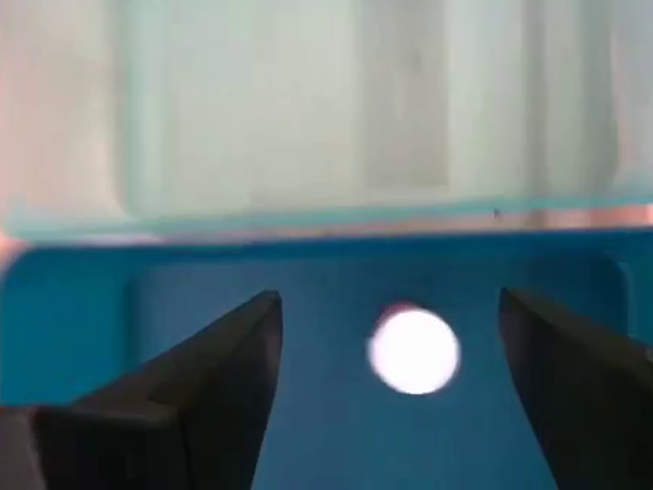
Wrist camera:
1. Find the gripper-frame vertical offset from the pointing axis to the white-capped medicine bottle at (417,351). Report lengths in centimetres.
3.6 centimetres down.
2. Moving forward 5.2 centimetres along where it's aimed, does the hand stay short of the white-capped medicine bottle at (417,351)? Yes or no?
No.
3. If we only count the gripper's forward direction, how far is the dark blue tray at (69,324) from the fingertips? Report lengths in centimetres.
6.8 centimetres.
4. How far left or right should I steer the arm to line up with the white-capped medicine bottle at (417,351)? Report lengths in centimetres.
1.3 centimetres right.
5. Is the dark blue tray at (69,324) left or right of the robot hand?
Left.
